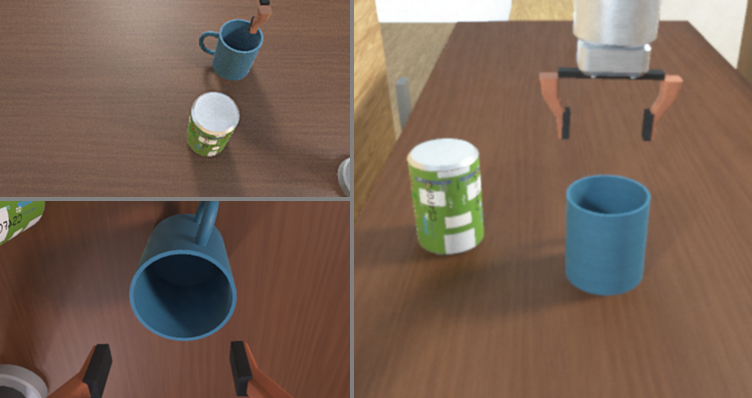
1. what depth is the mug at (184,280) at
Options: 1300 millimetres | 630 millimetres | 305 millimetres | 148 millimetres
305 millimetres
2. What's the depth to the surface at (296,325)?
Options: 819 millimetres | 523 millimetres | 334 millimetres | 1283 millimetres
334 millimetres
3. I'd like to know which is nearer the camera: the surface at (209,341) or the surface at (179,280).
Options: the surface at (209,341) | the surface at (179,280)
the surface at (179,280)
4. Pick the farther one: the surface at (269,318) or the surface at (12,376).
Options: the surface at (12,376) | the surface at (269,318)
the surface at (12,376)
5. Check whether the distance from the camera to the surface at (313,208) exceeds 190 millimetres.
Options: No | Yes
Yes
6. Range to the surface at (160,323)?
Options: 242 millimetres | 423 millimetres
242 millimetres
7. Quick check: how far is the surface at (269,318) from the mug at (184,280)?
Options: 421 millimetres | 115 millimetres | 177 millimetres | 273 millimetres
115 millimetres
8. Could you tell me how far apart the surface at (179,280) and the surface at (160,323) really are?
Options: 78 millimetres | 128 millimetres
78 millimetres
